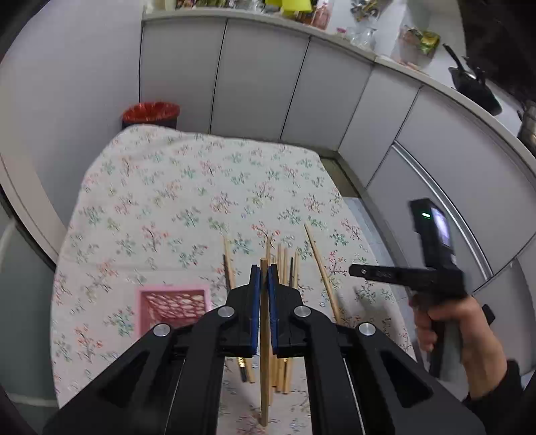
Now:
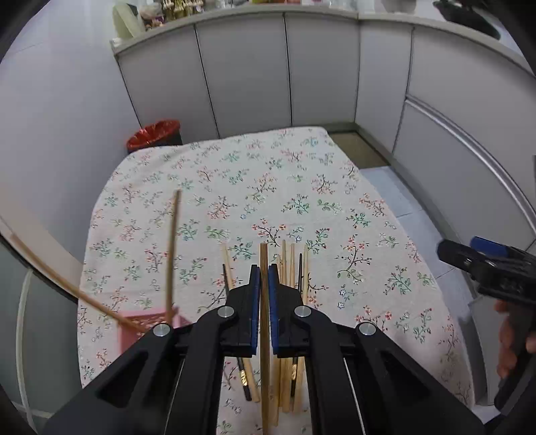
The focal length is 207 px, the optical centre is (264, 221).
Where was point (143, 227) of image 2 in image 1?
[141, 204]
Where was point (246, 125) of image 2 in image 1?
[238, 129]
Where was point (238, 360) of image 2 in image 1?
hidden
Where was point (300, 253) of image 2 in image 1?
[292, 257]
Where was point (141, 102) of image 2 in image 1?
[149, 76]
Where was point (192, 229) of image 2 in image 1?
[194, 216]
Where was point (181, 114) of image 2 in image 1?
[181, 101]
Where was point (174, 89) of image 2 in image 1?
[184, 74]
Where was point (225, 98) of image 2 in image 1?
[228, 97]
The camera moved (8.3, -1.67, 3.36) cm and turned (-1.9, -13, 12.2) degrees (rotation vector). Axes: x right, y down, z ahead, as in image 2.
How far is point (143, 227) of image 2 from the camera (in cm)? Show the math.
Match in image 1: (141, 204)
Lens distortion: too large to triangulate
Depth by eye ≈ 36.3 cm
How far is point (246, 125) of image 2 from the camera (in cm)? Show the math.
Match in image 1: (238, 129)
Lens distortion: too large to triangulate
Depth by eye ≈ 101.2 cm
